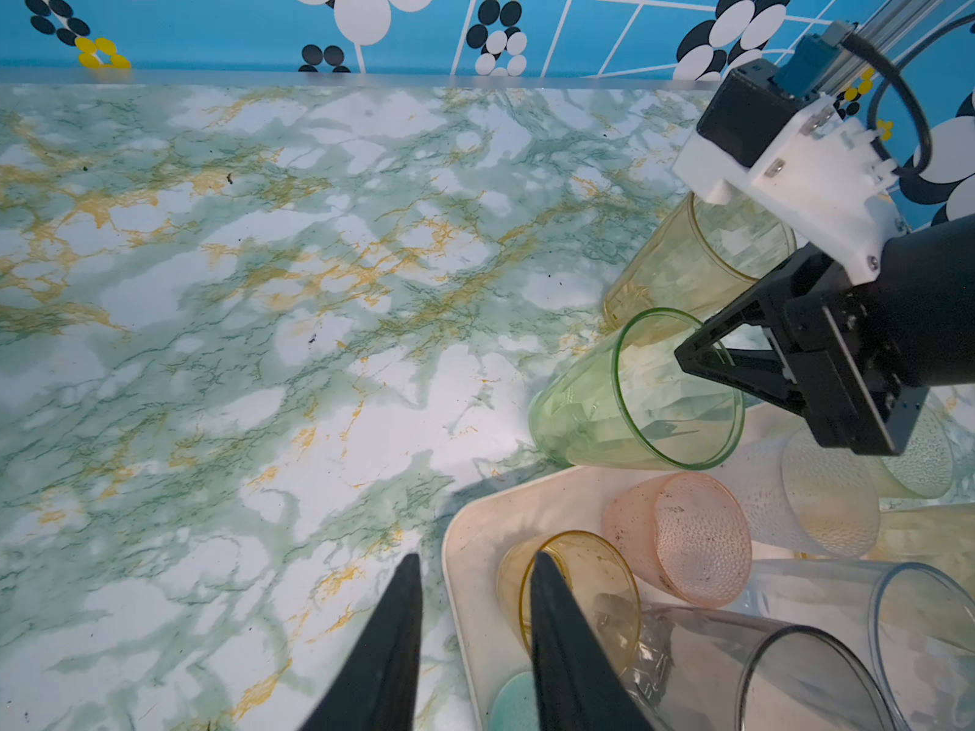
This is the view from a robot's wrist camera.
Check the distance from my fingertips to the tray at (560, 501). (in centimeters) A rough figure will do. Tell me briefly. About 25 cm straight-line.
